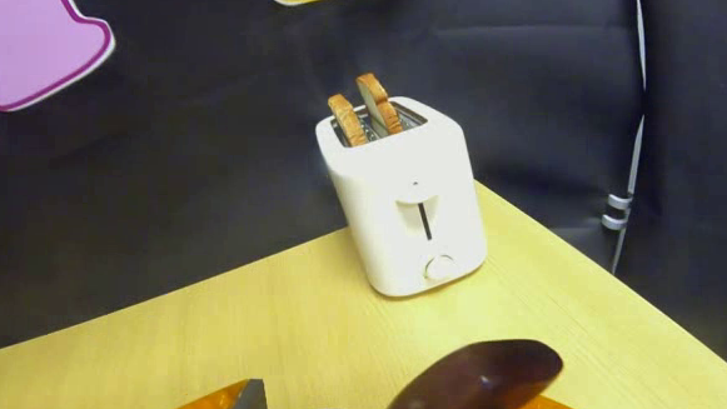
depth of the surface at (x=184, y=377)
Measure in mm.

342

Length of the straight line joining the surface at (x=125, y=295) and the surface at (x=602, y=159)? Measure in mm.

697

Depth reading at the white toaster near (x=404, y=193)? Measure in mm.

316

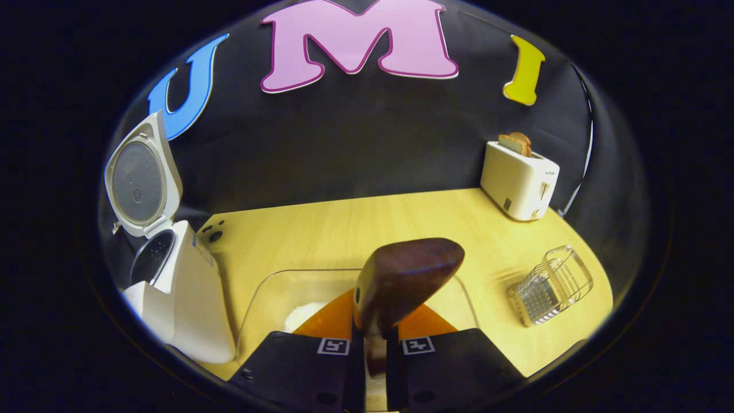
depth of the wooden spoon near (x=404, y=277)
Measure in mm.

57

Length of the straight line joining the surface at (x=434, y=218) and the wooden spoon near (x=404, y=277)? Measure in mm.

354

Depth reading at the surface at (x=469, y=261)? Measure in mm.

274

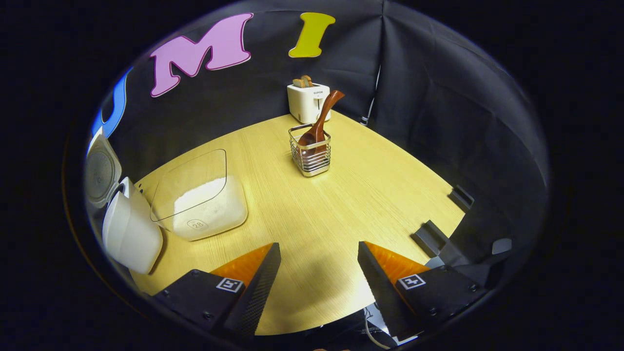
depth of the surface at (x=339, y=152)
Measure in mm.

446

Length of the straight line joining the yellow tabletop near (x=341, y=214) and the wooden spoon near (x=321, y=120)? Measure in mm.

235

Depth reading at the yellow tabletop near (x=341, y=214)? Measure in mm.

306

